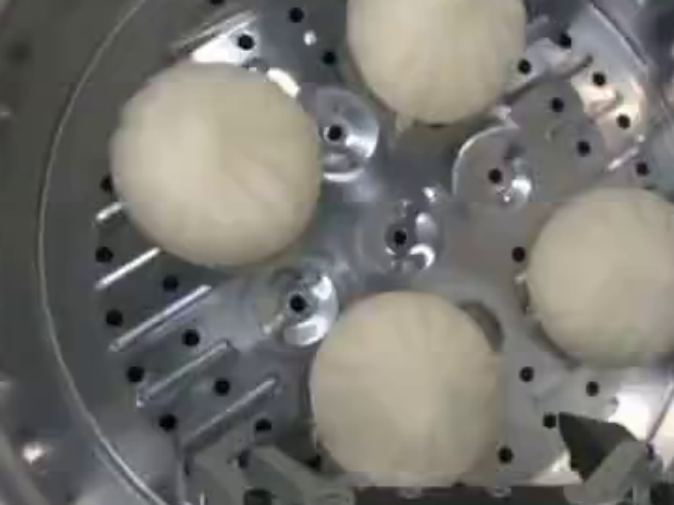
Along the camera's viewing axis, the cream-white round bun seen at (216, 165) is 20 cm out.
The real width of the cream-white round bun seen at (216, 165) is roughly 7 cm.
